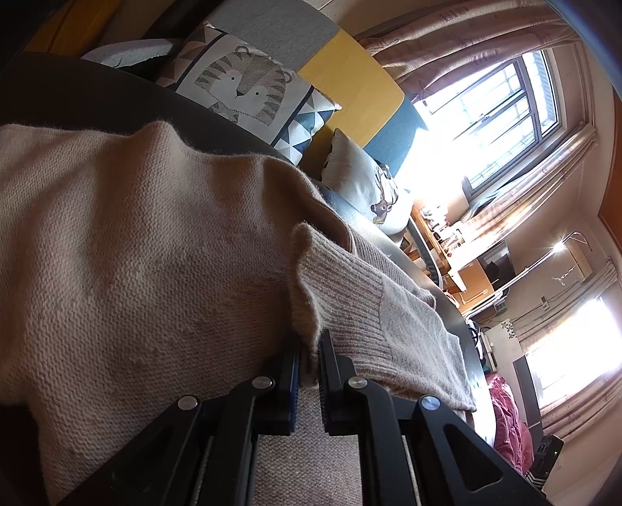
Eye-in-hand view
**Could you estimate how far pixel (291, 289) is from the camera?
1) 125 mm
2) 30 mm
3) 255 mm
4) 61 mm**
1

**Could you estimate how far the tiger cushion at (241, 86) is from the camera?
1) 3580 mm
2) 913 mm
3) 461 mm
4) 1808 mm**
3

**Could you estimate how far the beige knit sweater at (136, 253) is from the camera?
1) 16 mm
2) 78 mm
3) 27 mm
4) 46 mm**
2

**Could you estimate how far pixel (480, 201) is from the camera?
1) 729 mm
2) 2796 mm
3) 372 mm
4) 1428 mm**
4

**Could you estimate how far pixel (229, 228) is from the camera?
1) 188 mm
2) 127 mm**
2

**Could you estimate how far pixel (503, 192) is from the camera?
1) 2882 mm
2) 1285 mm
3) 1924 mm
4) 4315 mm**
2

